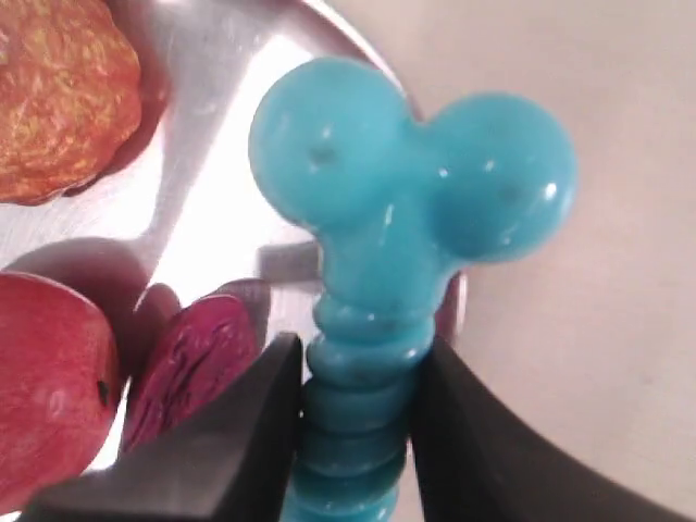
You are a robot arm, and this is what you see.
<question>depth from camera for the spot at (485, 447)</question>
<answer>Approximately 7.4 cm.</answer>
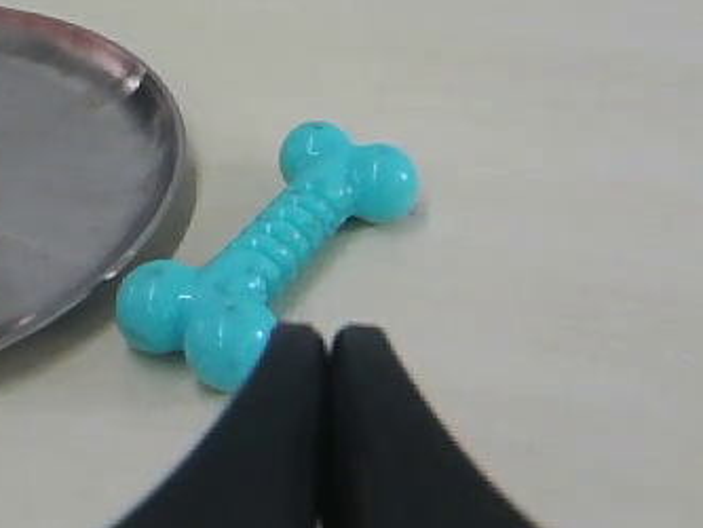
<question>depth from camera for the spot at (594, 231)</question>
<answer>Approximately 42.8 cm.</answer>
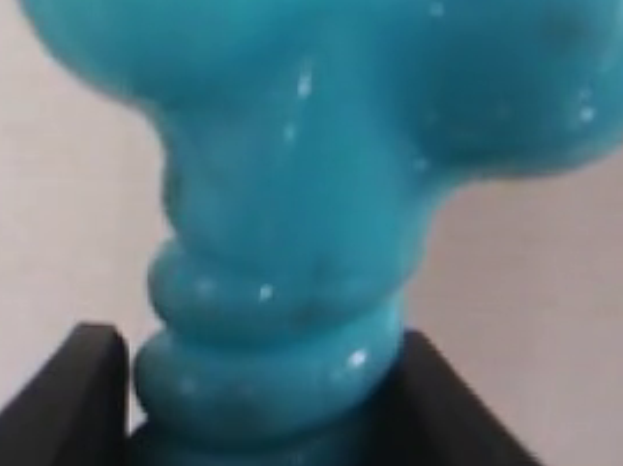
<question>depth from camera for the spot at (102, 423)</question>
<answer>Approximately 9.7 cm.</answer>
